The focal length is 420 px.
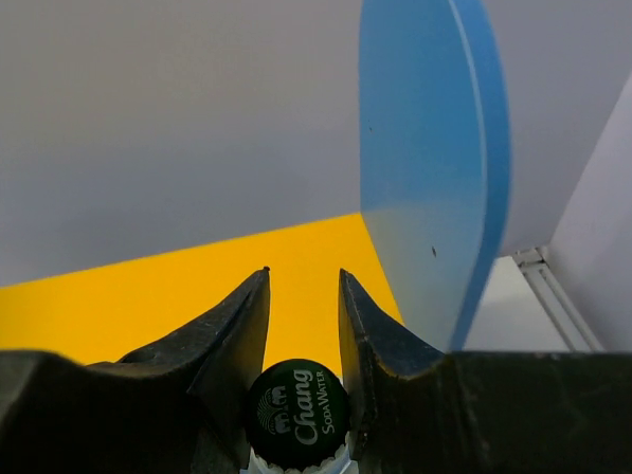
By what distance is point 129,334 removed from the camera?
14.50 inches

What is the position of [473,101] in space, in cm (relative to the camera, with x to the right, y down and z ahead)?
(6.2, -5.4, 16.2)

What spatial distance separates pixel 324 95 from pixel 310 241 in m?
0.170

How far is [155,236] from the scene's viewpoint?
58.2 centimetres

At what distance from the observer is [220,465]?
0.252ft

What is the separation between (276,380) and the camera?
10.6cm

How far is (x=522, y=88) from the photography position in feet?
1.613

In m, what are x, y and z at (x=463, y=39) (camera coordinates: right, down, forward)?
(0.058, -0.078, 0.161)

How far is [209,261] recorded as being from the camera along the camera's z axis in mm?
415

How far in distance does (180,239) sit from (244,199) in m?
0.116

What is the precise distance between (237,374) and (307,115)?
1.396 ft

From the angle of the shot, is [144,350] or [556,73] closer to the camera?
[144,350]

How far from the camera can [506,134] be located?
0.162 metres

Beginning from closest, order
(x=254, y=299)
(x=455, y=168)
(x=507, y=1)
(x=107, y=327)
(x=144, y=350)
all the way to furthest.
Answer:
(x=144, y=350), (x=254, y=299), (x=455, y=168), (x=107, y=327), (x=507, y=1)

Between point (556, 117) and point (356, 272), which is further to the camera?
point (556, 117)

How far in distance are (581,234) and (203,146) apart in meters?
0.574

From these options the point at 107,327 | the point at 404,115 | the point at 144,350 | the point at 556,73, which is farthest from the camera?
the point at 556,73

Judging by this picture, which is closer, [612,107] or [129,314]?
[129,314]

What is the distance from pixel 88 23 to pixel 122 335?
0.942 ft

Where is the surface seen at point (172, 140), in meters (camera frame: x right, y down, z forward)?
(-0.166, -0.112, 0.478)

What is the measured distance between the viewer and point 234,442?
9.2 cm

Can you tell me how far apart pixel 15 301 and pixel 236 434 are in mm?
417

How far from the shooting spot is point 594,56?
473 mm
